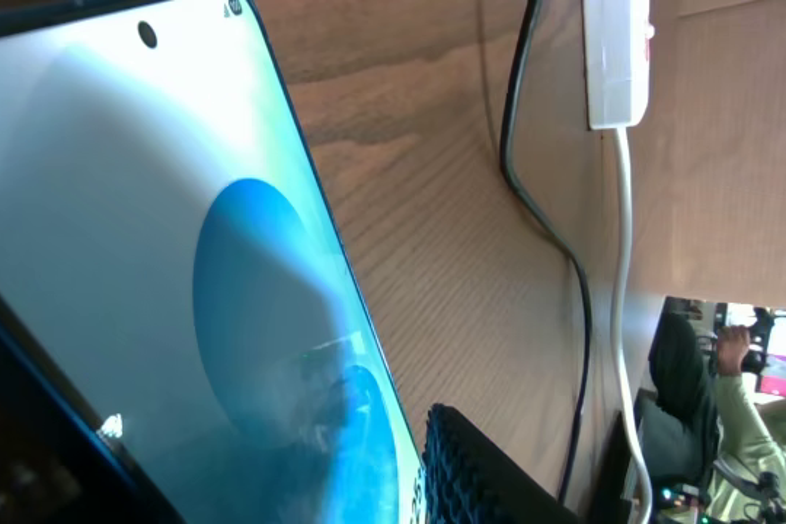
- does the tool need to go right to center on the phone at <83, 152>
(Y/N)
= N
